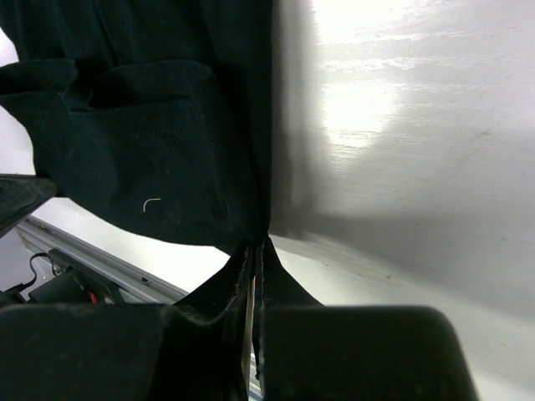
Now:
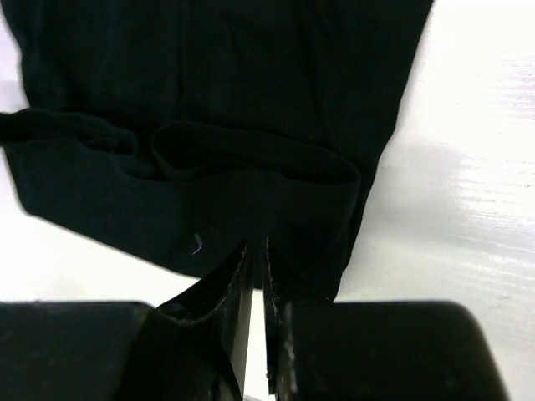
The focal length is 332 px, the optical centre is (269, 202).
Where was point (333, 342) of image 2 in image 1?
on the gripper
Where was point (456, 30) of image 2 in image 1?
out of view
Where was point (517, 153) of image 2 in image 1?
out of view
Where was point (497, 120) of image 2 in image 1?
out of view
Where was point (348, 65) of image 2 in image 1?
out of view
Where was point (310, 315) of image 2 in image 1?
on the gripper
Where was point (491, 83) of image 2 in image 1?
out of view
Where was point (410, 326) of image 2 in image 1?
on the gripper
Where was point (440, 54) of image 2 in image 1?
out of view
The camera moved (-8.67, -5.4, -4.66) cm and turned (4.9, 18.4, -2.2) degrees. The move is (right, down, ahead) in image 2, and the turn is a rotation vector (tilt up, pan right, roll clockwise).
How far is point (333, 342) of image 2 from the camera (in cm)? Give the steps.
Same point in image 1: it moves with the camera, so can't triangulate
Depth ~ 3.7 cm
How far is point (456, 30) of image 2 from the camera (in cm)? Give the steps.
Same point in image 1: out of view, so can't triangulate
Depth ~ 12.5 cm
